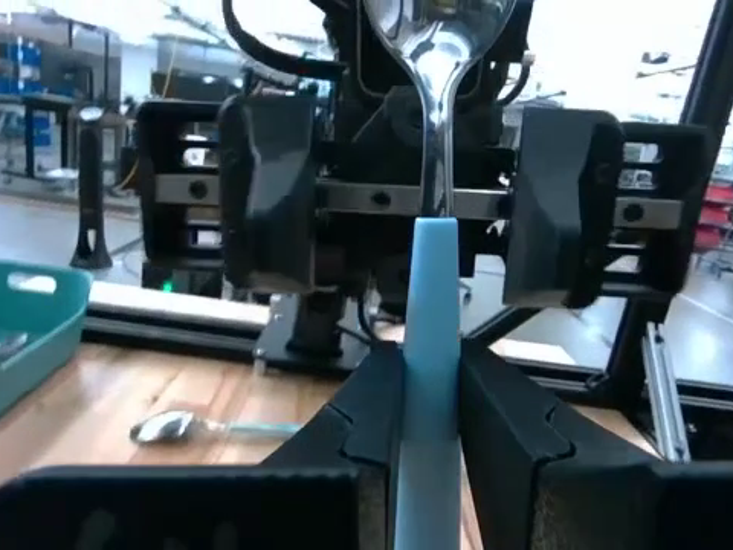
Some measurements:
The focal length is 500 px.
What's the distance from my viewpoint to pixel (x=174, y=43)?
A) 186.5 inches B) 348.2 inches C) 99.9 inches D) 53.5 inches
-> A) 186.5 inches
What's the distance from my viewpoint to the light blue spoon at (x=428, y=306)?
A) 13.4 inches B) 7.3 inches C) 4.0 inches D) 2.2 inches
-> C) 4.0 inches
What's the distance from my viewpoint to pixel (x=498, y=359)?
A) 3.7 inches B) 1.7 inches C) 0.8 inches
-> A) 3.7 inches
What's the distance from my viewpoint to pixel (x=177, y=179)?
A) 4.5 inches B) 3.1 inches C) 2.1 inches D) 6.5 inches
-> D) 6.5 inches
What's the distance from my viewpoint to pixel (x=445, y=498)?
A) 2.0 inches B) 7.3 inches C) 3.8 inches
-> C) 3.8 inches
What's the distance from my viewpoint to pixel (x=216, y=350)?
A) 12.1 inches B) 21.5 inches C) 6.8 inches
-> B) 21.5 inches
